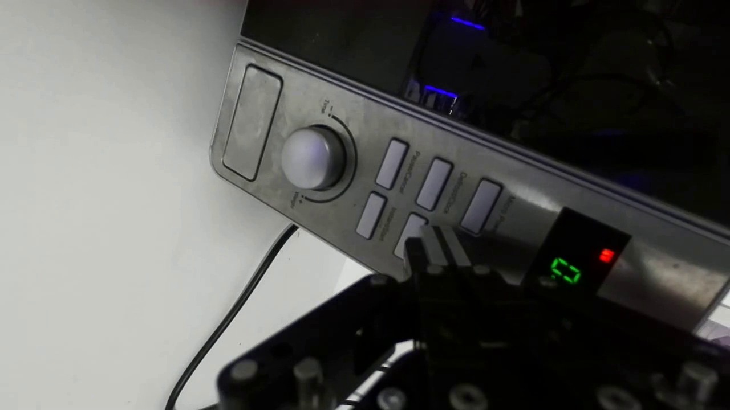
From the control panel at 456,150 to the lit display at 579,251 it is 0.060 m.
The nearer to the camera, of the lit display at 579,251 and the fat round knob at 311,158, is the lit display.
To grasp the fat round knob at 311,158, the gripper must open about 0.032 m.
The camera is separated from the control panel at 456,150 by 0.163 m.
